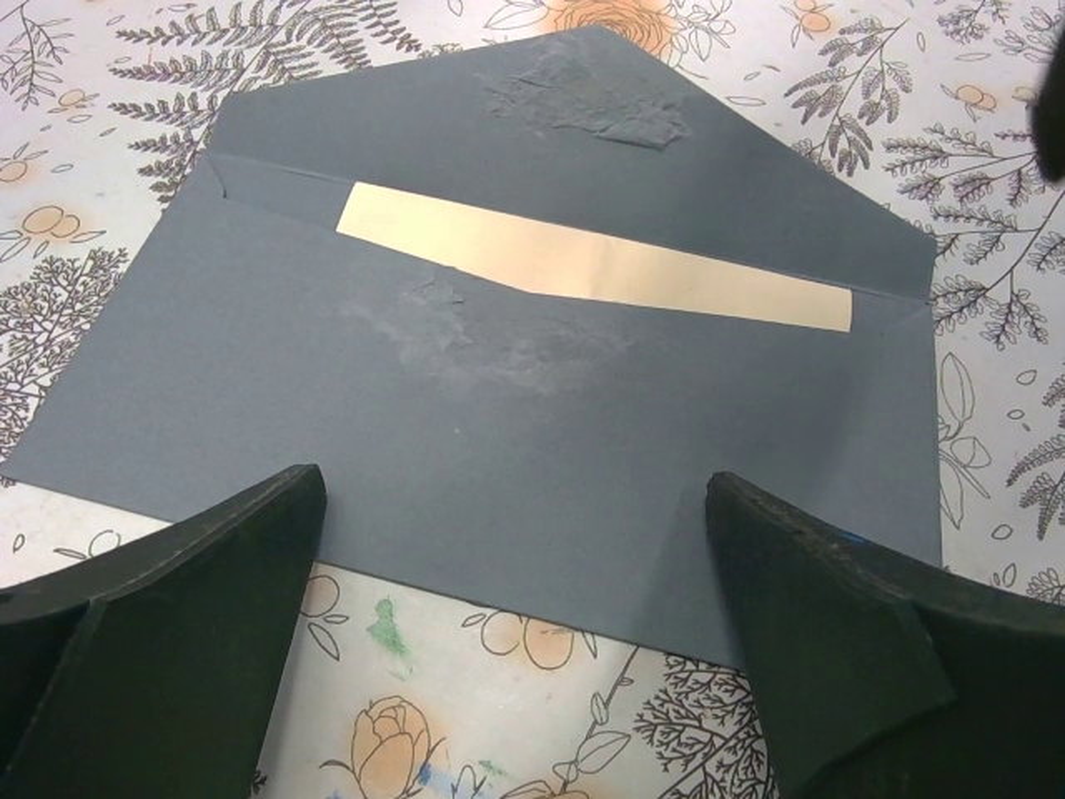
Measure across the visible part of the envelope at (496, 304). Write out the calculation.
Actual span ≈ 21.9 cm
Edge pixels: (163, 215), (933, 422)
Apparent span = √((933 - 163)² + (422 - 215)²) = 797 px
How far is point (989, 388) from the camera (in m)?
0.172
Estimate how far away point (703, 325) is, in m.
0.175
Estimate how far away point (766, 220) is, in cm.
18.8
